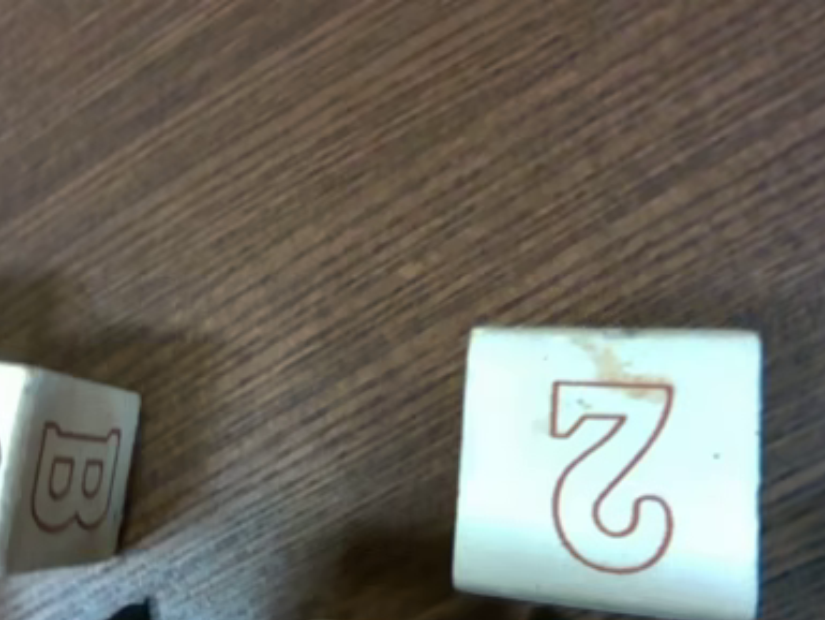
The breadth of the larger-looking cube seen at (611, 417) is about 31 mm.
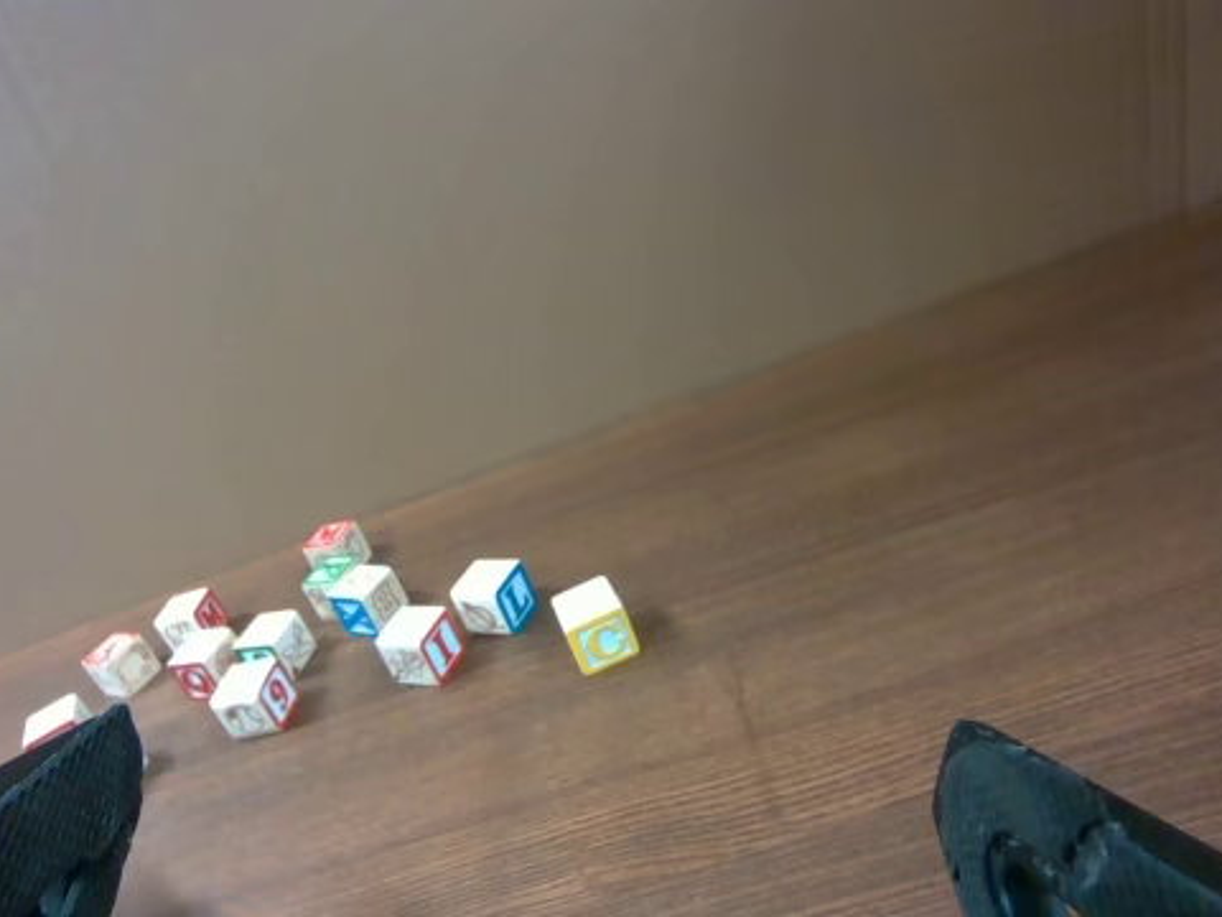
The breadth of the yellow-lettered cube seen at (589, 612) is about 29 mm.
